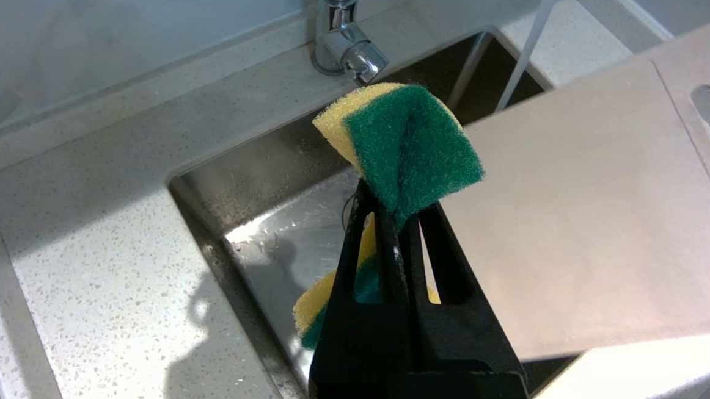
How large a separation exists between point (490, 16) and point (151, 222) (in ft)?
1.857

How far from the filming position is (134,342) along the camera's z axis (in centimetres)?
34.9

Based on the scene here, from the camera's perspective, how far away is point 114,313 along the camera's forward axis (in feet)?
1.172

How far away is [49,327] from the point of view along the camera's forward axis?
0.342 m

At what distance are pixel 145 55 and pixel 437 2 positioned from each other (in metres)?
0.427

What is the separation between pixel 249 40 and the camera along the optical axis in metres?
0.500

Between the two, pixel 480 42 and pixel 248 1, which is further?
pixel 480 42

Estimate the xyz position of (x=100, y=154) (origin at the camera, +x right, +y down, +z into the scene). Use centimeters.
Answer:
(-28.5, -5.0, 44.6)

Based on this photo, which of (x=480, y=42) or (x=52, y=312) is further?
(x=480, y=42)

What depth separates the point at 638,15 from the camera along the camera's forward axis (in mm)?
572

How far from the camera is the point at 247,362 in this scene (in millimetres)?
355

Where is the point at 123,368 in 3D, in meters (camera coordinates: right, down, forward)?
(-0.197, 0.143, 0.338)

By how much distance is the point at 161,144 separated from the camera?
460mm

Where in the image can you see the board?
(589, 216)

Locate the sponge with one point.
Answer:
(406, 144)

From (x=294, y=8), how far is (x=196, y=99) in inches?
6.59

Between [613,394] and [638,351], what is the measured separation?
0.058m

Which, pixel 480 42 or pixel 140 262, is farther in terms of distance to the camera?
pixel 480 42

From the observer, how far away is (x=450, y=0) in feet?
2.052
